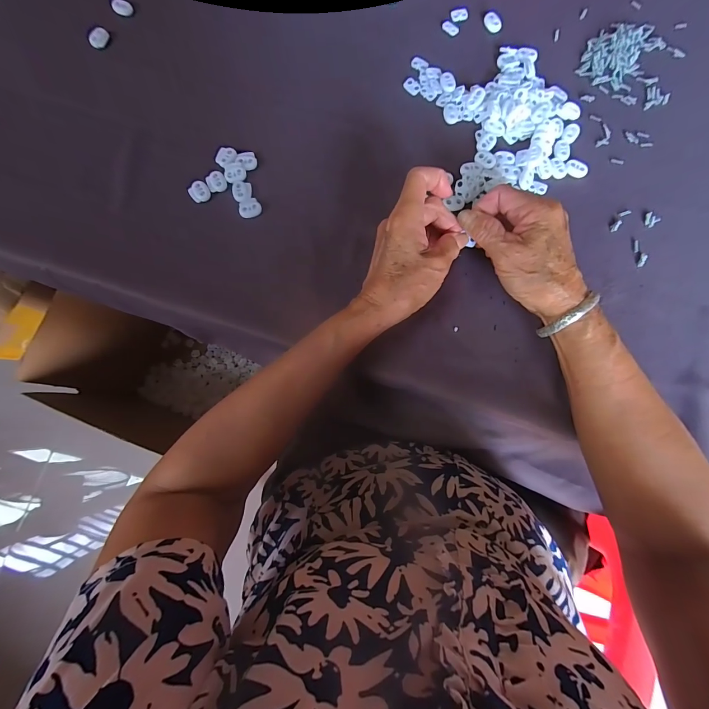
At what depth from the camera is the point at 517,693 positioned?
16.3cm

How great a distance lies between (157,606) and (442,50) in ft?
1.808

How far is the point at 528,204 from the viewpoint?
273 millimetres

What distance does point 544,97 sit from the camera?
357mm

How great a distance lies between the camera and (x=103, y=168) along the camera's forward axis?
35.8 centimetres

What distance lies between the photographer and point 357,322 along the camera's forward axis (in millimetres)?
272

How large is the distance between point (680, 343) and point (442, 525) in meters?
0.290

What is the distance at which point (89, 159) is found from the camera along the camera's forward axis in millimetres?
364

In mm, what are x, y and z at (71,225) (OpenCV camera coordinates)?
(-293, -133, 349)

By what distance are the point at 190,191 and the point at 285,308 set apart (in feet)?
0.517

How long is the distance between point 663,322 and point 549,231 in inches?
6.95

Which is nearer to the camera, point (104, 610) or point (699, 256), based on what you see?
point (104, 610)

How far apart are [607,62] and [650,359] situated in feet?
1.083

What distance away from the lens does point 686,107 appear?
36.7 centimetres

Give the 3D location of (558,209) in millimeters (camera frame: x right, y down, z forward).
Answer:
(161, -114, 265)

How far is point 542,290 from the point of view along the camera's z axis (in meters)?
0.270

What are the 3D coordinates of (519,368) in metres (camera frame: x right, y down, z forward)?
(0.158, 0.013, 0.322)

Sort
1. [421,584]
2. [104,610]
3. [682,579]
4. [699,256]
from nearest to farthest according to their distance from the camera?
[104,610], [421,584], [682,579], [699,256]

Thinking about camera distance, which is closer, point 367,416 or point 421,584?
point 421,584

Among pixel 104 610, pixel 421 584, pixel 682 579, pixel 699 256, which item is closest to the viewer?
pixel 104 610

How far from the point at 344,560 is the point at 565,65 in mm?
541

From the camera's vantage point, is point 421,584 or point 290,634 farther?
point 421,584

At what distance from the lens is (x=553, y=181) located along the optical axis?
13.80 inches
